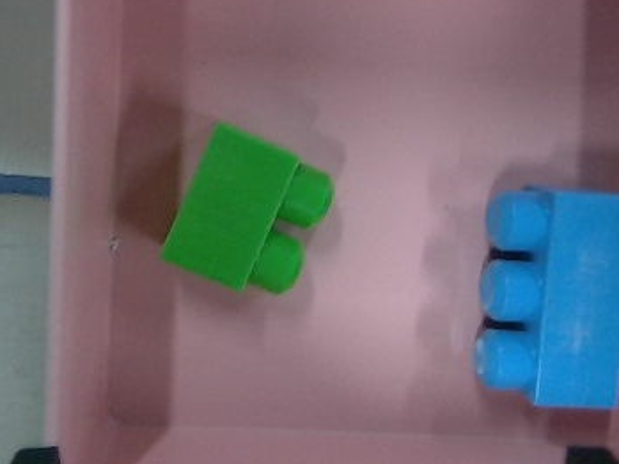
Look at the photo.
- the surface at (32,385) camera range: 37.5 centimeters
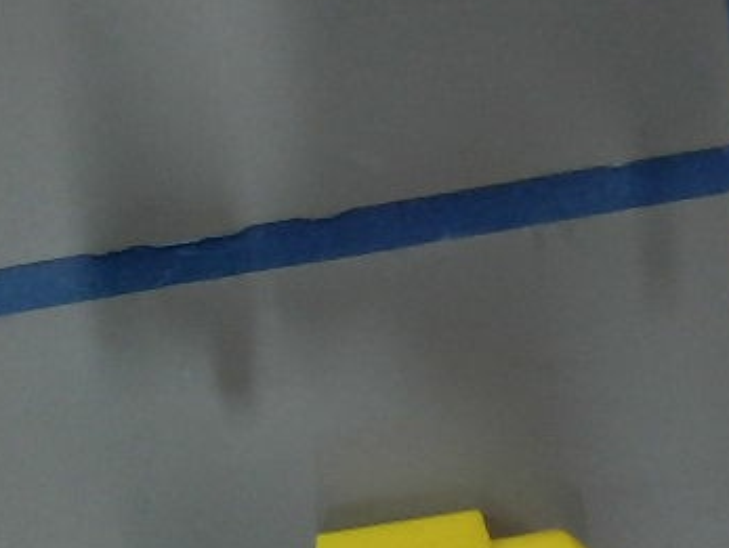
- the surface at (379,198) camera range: 20.6 centimeters
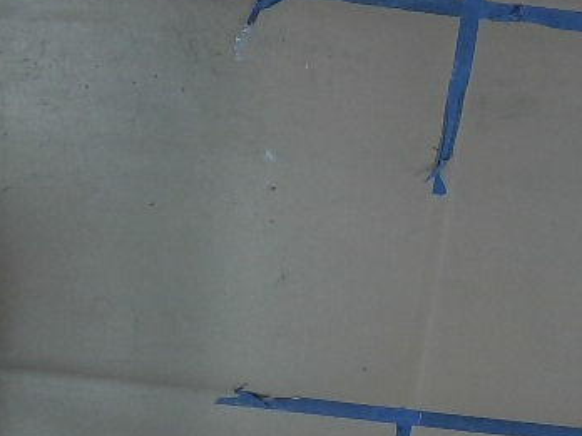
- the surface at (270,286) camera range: 45.2 centimeters
